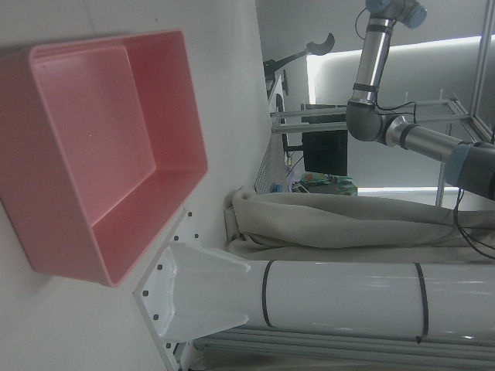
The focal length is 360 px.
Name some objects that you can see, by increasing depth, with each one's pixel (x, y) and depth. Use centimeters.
1. pink plastic box: [101, 143]; 51.1 cm
2. beige cloth: [322, 227]; 98.7 cm
3. metal frame: [456, 114]; 161.6 cm

